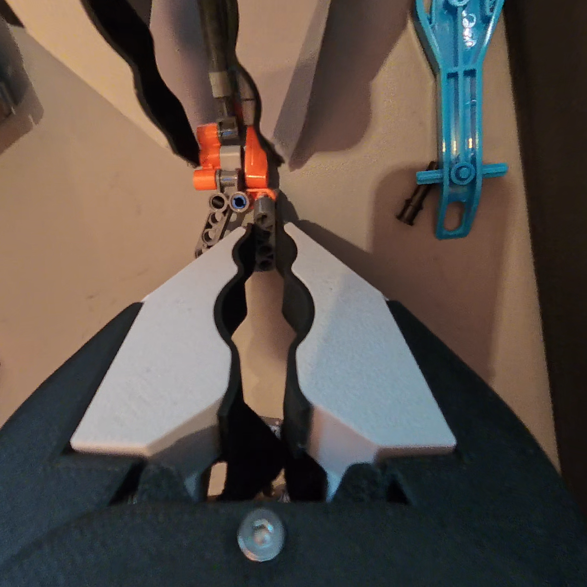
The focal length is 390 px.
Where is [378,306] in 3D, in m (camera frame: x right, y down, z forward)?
(0.020, 0.002, 0.095)

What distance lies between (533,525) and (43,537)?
0.068 metres

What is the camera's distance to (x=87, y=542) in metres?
0.049

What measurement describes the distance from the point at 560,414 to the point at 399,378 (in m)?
0.126

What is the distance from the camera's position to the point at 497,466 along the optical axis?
2.57 inches

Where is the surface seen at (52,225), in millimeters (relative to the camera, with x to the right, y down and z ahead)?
(-116, -33, 173)

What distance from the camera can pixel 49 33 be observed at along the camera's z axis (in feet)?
0.276

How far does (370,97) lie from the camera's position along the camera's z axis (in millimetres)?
138

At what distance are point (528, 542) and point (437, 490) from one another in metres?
0.012

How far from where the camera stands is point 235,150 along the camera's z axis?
13.4 cm

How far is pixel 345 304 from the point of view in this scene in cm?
9.6

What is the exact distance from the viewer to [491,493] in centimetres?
6.2

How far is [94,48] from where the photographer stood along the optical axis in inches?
3.44

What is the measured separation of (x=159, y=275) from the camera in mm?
176

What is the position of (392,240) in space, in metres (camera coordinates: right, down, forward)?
(0.039, -0.022, 0.156)
